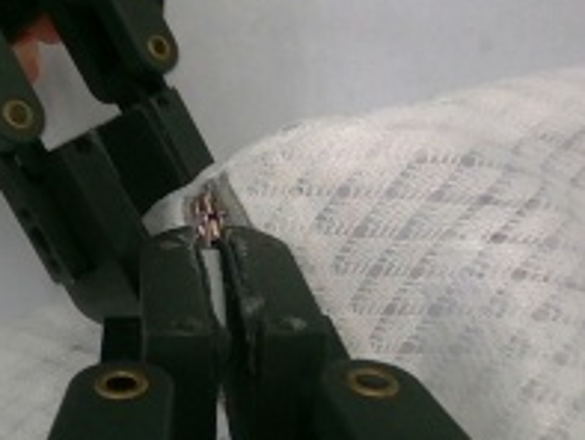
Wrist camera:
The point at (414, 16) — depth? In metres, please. 0.184 metres.
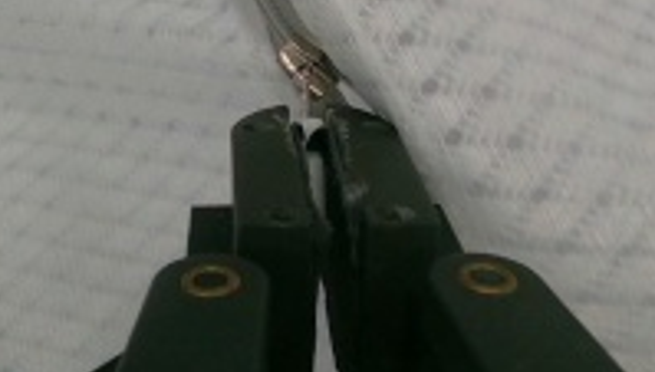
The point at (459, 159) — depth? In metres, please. 0.113 metres.
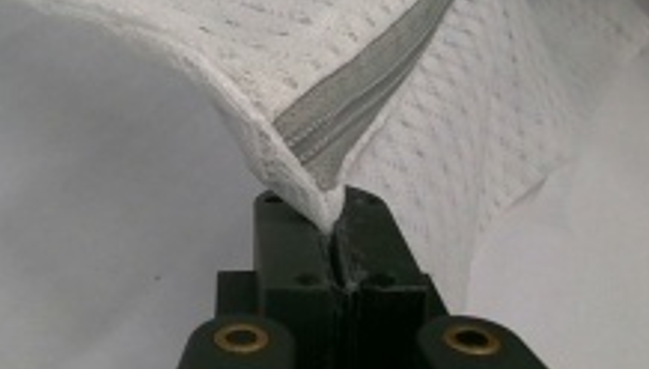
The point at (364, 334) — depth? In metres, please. 0.082 metres.
